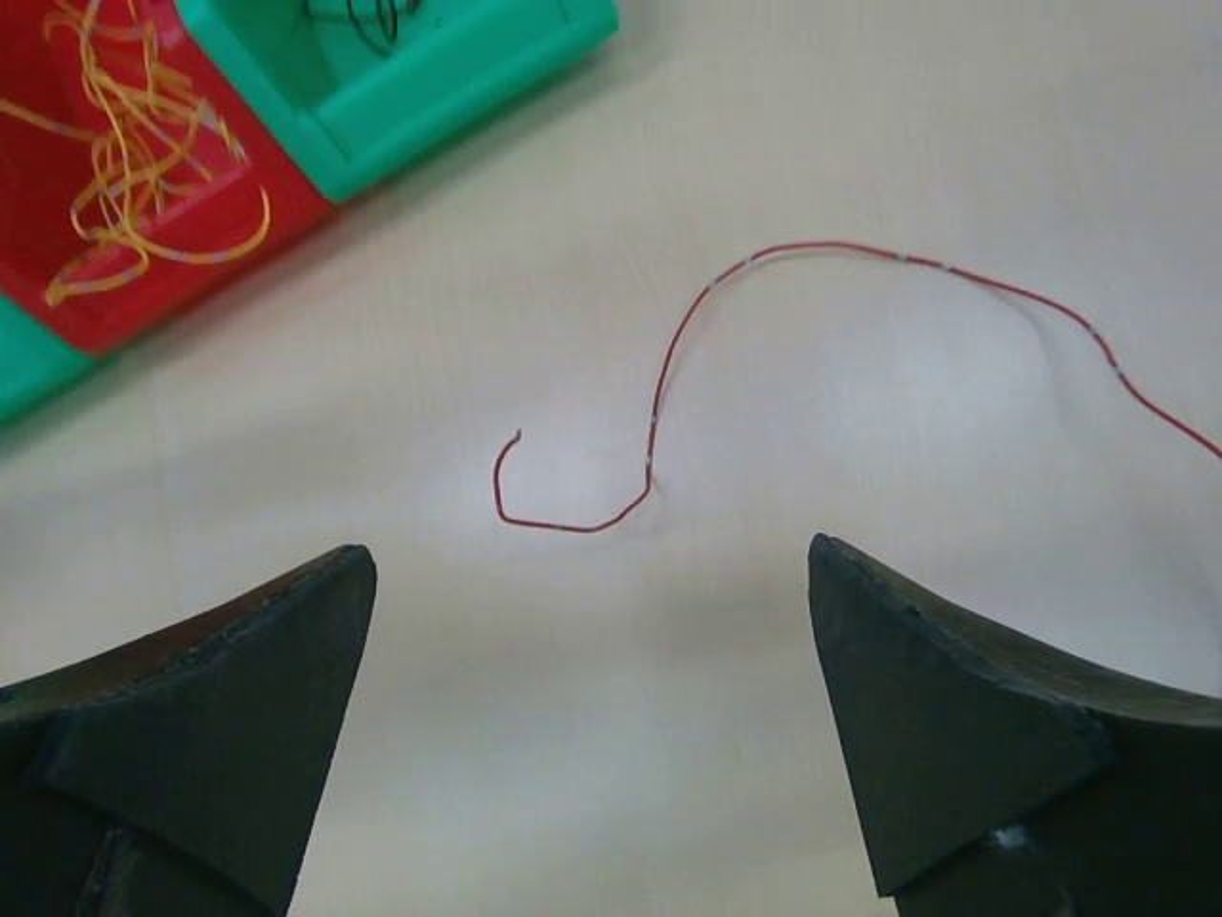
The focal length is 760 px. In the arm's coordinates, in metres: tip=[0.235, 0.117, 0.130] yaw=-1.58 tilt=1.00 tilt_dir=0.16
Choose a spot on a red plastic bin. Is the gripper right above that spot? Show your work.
Red plastic bin: pixel (44, 167)
Spot straight below the gripper: (686, 552)
Error right in the picture: about -0.252 m
Error up in the picture: about 0.159 m
Picture right, in the arm's axes = (cos(yaw), sin(yaw)) = (cos(-1.58), sin(-1.58)) = (-0.009, -1.000)
Picture up, in the arm's axes = (-sin(yaw), cos(yaw)) = (1.000, -0.009)
Move = error right * picture right + error up * picture up = -0.252 * (-0.009, -1.000) + 0.159 * (1.000, -0.009) = (0.161, 0.251) m
New position = tip + move = (0.235, 0.117) + (0.161, 0.251) = (0.396, 0.368) m
Length of the move = sqrt(0.161^2 + 0.251^2) = 0.298 m
Lined up (within 0.02 m)? 0.298 >= 0.02, so no
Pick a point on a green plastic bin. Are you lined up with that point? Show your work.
Green plastic bin: pixel (354, 113)
Spot straight below the gripper: (686, 552)
Error right in the picture: about -0.101 m
Error up in the picture: about 0.149 m
Picture right, in the arm's axes = (cos(yaw), sin(yaw)) = (cos(-1.58), sin(-1.58)) = (-0.009, -1.000)
Picture up, in the arm's axes = (-sin(yaw), cos(yaw)) = (1.000, -0.009)
Move = error right * picture right + error up * picture up = -0.101 * (-0.009, -1.000) + 0.149 * (1.000, -0.009) = (0.150, 0.100) m
New position = tip + move = (0.235, 0.117) + (0.150, 0.100) = (0.385, 0.217) m
Length of the move = sqrt(0.150^2 + 0.100^2) = 0.180 m
Lined up (within 0.02 m)? 0.180 >= 0.02, so no
